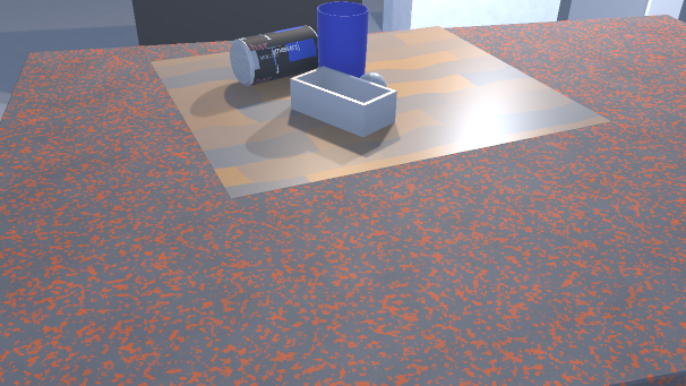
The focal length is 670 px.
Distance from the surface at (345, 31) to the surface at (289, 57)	4 inches
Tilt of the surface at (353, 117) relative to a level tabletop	90°
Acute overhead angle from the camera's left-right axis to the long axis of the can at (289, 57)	37°
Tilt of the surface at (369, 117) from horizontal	90°
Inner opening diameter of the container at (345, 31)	3 inches
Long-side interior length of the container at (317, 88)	5 inches
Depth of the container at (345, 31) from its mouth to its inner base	4 inches
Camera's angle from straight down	60°
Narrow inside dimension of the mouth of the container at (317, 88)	2 inches
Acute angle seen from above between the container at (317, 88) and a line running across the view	42°
